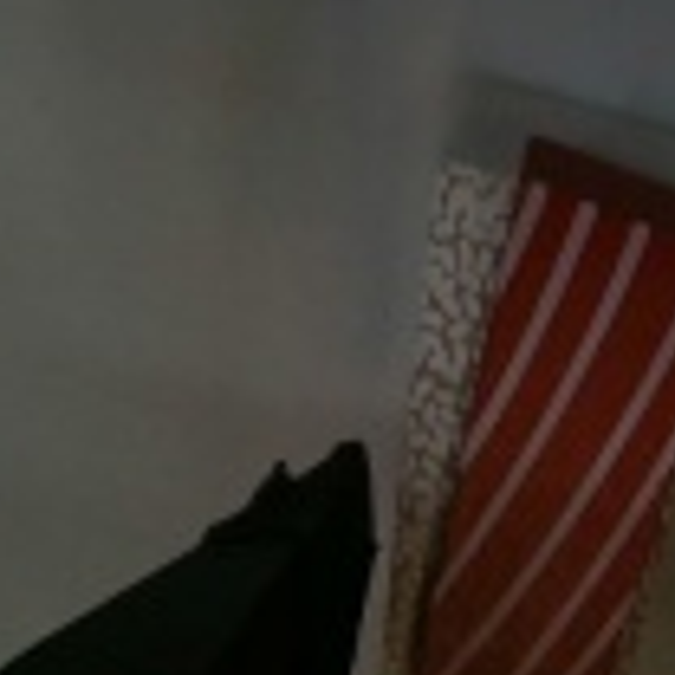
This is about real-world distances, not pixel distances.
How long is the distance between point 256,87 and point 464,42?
0.103ft

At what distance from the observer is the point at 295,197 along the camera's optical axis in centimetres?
15.7

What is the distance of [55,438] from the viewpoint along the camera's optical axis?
0.624ft

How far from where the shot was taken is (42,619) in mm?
210

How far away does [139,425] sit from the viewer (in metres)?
0.18

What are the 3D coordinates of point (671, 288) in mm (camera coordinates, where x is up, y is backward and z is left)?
(5, -121, -41)

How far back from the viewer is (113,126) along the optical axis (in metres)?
0.16

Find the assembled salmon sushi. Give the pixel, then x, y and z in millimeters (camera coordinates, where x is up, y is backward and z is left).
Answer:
(567, 490), at (-15, -133, -31)

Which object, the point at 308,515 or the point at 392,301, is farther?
the point at 392,301

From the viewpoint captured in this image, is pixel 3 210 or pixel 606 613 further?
pixel 3 210

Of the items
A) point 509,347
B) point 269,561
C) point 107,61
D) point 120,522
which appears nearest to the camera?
point 269,561

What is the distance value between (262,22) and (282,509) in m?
0.05

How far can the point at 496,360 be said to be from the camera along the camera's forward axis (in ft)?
0.43

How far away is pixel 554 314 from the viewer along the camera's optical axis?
0.13 m

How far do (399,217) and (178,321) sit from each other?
4.1 cm

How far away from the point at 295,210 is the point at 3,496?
7.7cm

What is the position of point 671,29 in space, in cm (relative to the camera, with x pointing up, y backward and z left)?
(3.1, -12.9, -4.4)

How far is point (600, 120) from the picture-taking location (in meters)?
0.14
